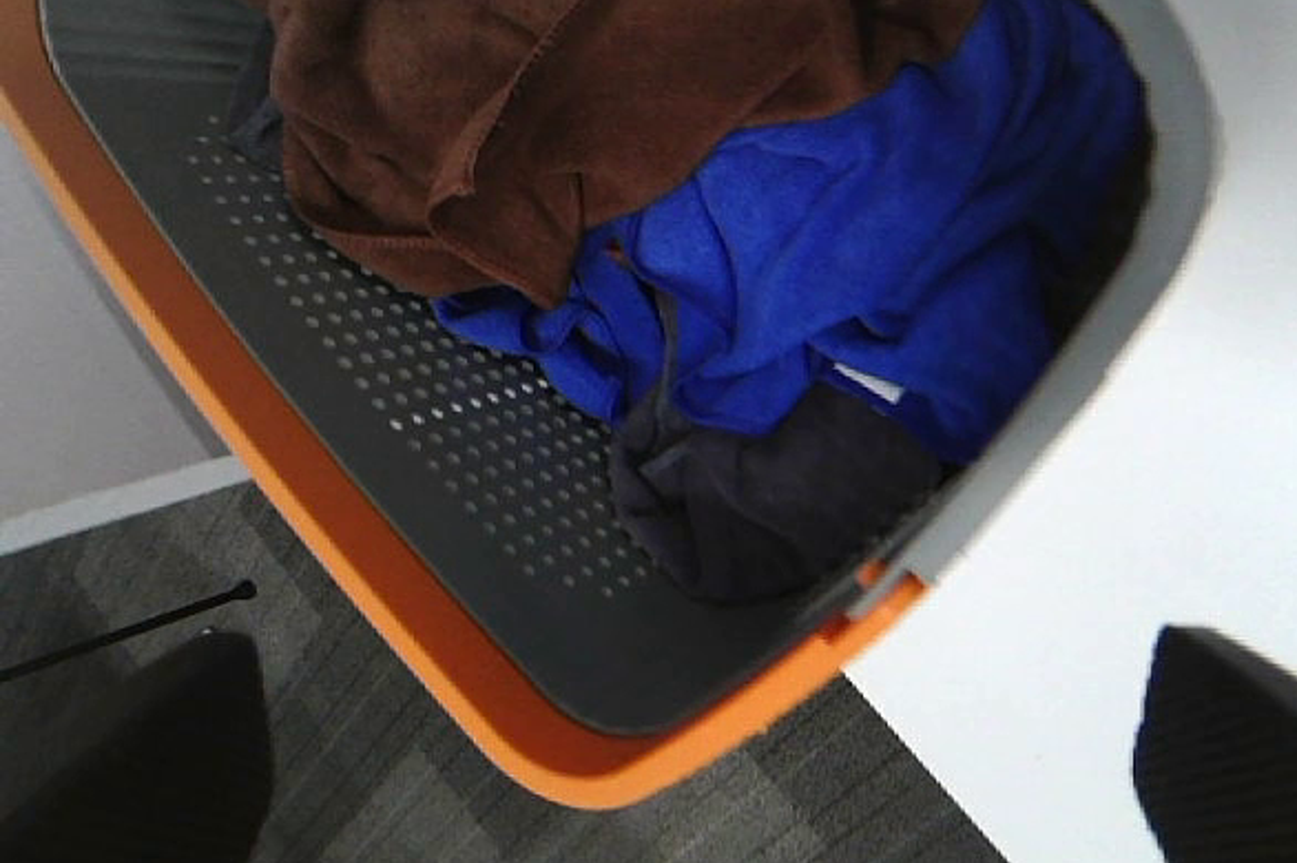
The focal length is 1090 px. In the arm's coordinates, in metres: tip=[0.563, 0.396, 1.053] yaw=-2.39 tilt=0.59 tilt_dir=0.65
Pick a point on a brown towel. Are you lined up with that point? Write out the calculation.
Brown towel: at (587, 87)
Spot straight below the gripper: (1040, 430)
Offset right in the picture ≈ -0.189 m
Offset up in the picture ≈ 0.063 m
Picture right, in the arm's axes = (cos(yaw), sin(yaw)) = (cos(-2.39), sin(-2.39)) = (-0.731, -0.683)
Picture up, in the arm's axes = (-sin(yaw), cos(yaw)) = (0.683, -0.731)
Move = offset right * picture right + offset up * picture up = -0.189 * (-0.731, -0.683) + 0.063 * (0.683, -0.731) = (0.181, 0.083) m
Goal = tip + move = (0.563, 0.396) + (0.181, 0.083) = (0.744, 0.479) m
Distance to move = sqrt(0.181^2 + 0.083^2) = 0.199 m
Lined up (within 0.02 m)? 0.199 >= 0.02, so no
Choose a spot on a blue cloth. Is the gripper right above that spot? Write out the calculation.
Blue cloth: at (882, 237)
Spot straight below the gripper: (1040, 430)
Offset right in the picture ≈ -0.083 m
Offset up in the picture ≈ 0.020 m
Picture right, in the arm's axes = (cos(yaw), sin(yaw)) = (cos(-2.39), sin(-2.39)) = (-0.731, -0.683)
Picture up, in the arm's axes = (-sin(yaw), cos(yaw)) = (0.683, -0.731)
Move = offset right * picture right + offset up * picture up = -0.083 * (-0.731, -0.683) + 0.020 * (0.683, -0.731) = (0.074, 0.042) m
Goal = tip + move = (0.563, 0.396) + (0.074, 0.042) = (0.637, 0.438) m
Distance to move = sqrt(0.074^2 + 0.042^2) = 0.085 m
Lined up (within 0.02 m)? 0.085 >= 0.02, so no
